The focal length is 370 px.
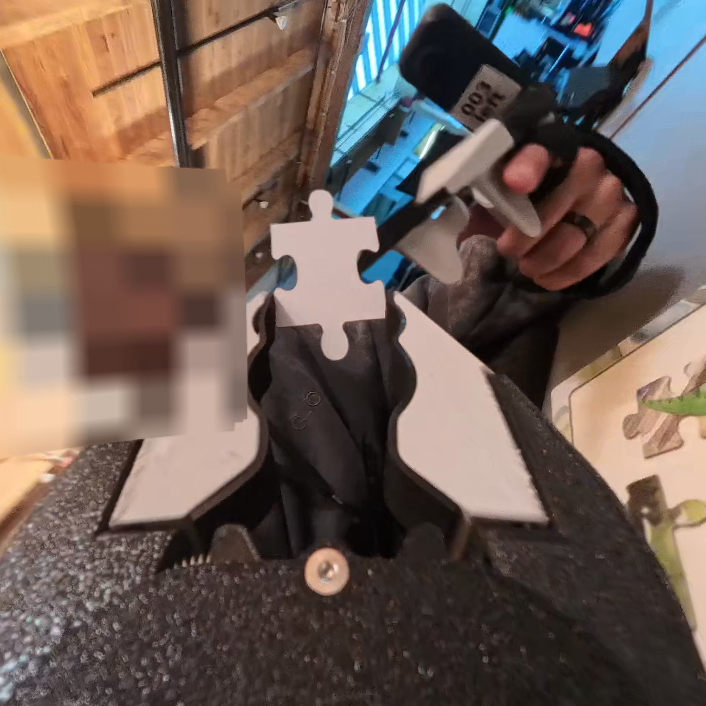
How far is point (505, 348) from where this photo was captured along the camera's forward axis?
399 mm

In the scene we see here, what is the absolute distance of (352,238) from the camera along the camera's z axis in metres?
0.159

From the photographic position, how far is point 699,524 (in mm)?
160

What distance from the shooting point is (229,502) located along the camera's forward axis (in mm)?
67

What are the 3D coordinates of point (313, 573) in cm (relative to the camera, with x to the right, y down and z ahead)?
(-0.6, 3.0, 5.4)

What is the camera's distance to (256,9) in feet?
11.539

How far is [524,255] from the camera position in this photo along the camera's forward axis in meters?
0.256

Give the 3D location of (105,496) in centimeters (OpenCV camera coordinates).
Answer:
(-4.4, 2.5, 6.5)

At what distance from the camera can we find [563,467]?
7.4 cm

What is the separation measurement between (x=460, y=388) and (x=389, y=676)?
5.8 cm

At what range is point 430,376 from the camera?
0.094m

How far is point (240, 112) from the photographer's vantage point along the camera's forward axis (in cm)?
382.4

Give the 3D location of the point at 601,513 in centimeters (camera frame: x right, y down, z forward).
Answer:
(4.1, 2.6, 6.7)
